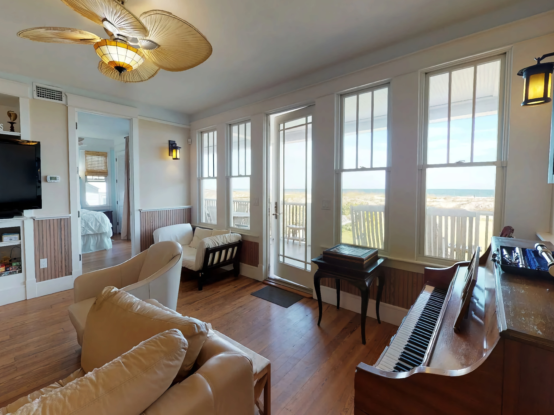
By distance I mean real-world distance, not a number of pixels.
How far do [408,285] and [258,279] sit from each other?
6.69 ft

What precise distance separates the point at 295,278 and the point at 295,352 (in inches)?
54.7

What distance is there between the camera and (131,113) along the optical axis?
4.00 m

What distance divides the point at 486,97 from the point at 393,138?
2.41 ft

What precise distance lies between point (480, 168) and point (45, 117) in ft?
15.9

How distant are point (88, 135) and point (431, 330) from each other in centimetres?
787

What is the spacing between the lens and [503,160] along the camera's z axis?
2029mm

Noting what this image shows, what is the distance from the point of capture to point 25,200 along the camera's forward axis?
3.12 m

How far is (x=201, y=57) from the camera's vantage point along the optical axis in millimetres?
1818

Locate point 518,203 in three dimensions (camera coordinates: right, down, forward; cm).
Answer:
(183, -3, 197)

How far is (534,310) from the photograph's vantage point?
2.51ft

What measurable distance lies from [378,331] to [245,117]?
322 centimetres

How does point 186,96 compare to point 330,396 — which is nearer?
point 330,396

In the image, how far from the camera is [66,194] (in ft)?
11.3

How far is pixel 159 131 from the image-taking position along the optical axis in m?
4.40

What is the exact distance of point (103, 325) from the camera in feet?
4.06

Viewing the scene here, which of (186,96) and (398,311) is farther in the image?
(186,96)

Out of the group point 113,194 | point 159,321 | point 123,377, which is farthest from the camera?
point 113,194

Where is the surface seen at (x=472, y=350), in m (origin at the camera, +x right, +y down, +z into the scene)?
(0.66, 0.48, 0.88)

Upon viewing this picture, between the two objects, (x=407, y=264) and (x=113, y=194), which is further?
(x=113, y=194)

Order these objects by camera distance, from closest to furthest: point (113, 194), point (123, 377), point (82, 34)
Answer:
point (123, 377), point (82, 34), point (113, 194)

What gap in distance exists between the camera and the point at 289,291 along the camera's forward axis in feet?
11.2

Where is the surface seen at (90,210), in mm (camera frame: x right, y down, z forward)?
(-4863, 78, 6652)
